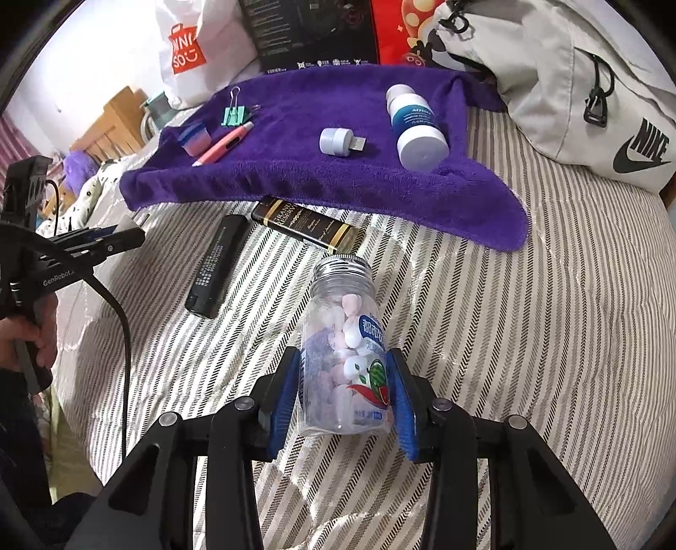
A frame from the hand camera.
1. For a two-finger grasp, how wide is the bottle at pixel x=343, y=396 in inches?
1.3 inches
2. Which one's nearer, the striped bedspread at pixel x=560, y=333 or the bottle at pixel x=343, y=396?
the bottle
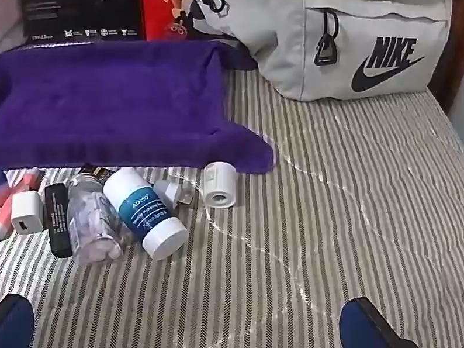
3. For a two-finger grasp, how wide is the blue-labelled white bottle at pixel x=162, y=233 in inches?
1.3 inches
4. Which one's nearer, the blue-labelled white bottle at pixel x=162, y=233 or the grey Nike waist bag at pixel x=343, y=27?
the blue-labelled white bottle
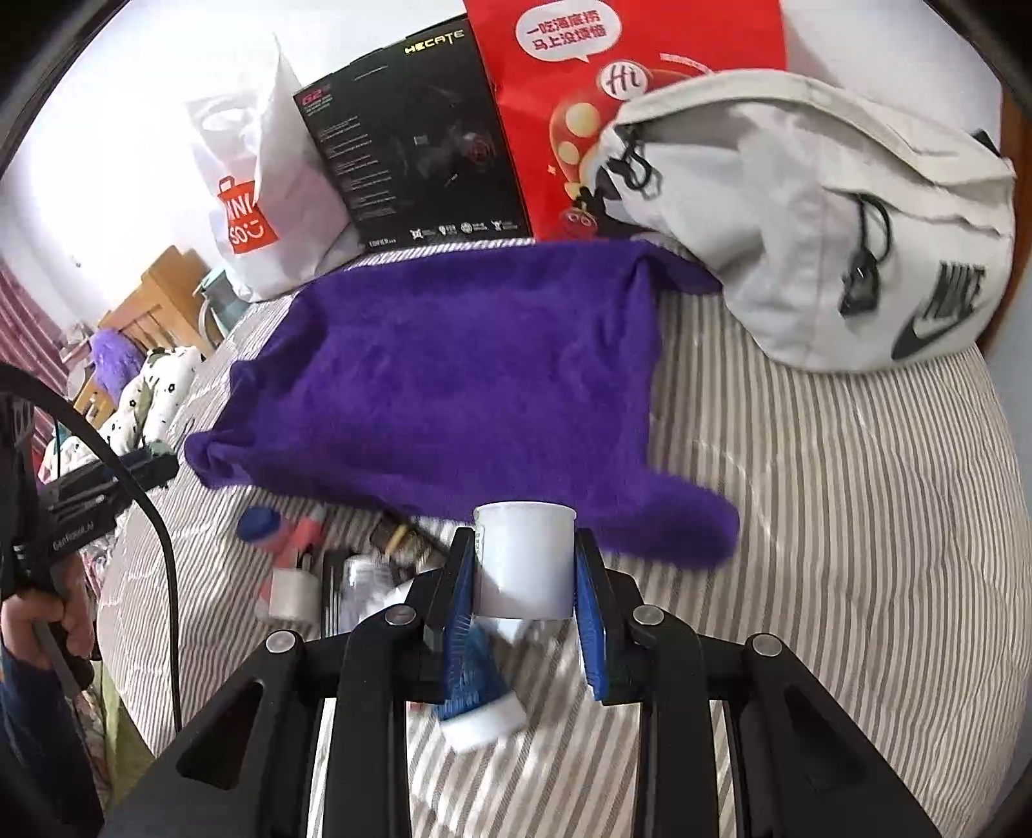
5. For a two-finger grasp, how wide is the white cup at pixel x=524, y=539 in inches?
1.0 inches
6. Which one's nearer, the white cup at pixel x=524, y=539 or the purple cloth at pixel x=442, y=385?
the white cup
